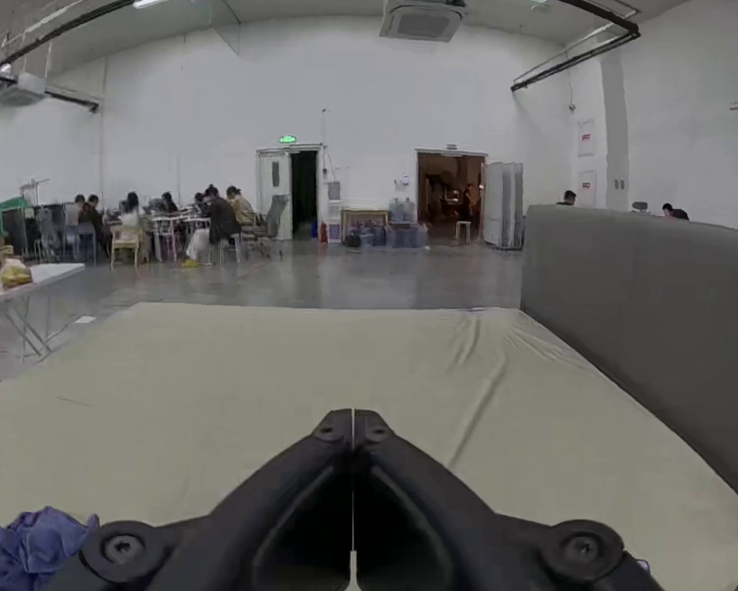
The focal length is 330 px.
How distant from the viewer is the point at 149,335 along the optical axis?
1.139 metres

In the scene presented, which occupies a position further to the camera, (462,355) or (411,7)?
(411,7)

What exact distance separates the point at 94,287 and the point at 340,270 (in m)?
3.453

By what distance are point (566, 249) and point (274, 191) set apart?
22.093ft

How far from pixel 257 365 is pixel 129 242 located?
506.9 cm

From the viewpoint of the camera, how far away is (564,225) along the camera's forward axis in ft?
3.698

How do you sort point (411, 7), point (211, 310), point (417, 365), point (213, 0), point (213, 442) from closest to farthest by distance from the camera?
1. point (213, 442)
2. point (417, 365)
3. point (211, 310)
4. point (411, 7)
5. point (213, 0)

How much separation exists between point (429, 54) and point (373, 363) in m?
7.742

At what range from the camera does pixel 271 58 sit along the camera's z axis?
5952mm

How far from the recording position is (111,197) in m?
6.508

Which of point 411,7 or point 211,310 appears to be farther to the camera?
point 411,7

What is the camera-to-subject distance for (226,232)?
464.3 cm

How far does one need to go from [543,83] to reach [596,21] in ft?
7.230

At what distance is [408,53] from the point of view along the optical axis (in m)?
6.126

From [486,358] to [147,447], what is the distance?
1005mm

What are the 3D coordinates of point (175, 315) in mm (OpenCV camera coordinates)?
(-896, 108, 1374)

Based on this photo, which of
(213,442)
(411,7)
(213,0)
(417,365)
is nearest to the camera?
(213,442)

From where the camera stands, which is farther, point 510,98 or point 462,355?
point 510,98

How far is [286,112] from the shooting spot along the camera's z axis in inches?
250.95

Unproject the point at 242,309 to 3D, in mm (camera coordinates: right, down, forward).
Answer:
(-596, 71, 1488)

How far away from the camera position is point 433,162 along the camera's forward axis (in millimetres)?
7387

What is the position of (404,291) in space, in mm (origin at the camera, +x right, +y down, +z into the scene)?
(401, -47, 3750)

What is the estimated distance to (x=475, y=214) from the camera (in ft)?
25.852
